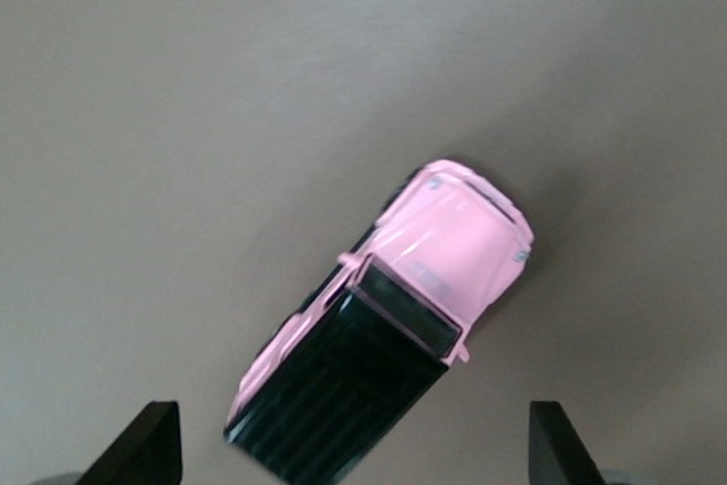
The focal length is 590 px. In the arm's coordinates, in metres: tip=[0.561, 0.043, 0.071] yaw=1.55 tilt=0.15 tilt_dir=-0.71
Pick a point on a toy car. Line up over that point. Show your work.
Toy car: at (386, 325)
Going straight down, the gripper lands at: (366, 374)
Offset right in the image: about 0.007 m
Offset up in the image: about 0.016 m
Image right, in the arm's axes = (cos(yaw), sin(yaw)) = (cos(1.55), sin(1.55)) = (0.021, 1.000)
Image up, in the arm's axes = (-sin(yaw), cos(yaw)) = (-1.000, 0.021)
Move = offset right * image right + offset up * image up = 0.007 * (0.021, 1.000) + 0.016 * (-1.000, 0.021) = (-0.016, 0.007) m
New position = tip + move = (0.561, 0.043) + (-0.016, 0.007) = (0.545, 0.050) m
Length of the move = sqrt((-0.016)^2 + 0.007^2) = 0.017 m
Lined up already (within 0.02 m)? 0.017 < 0.02, so yes
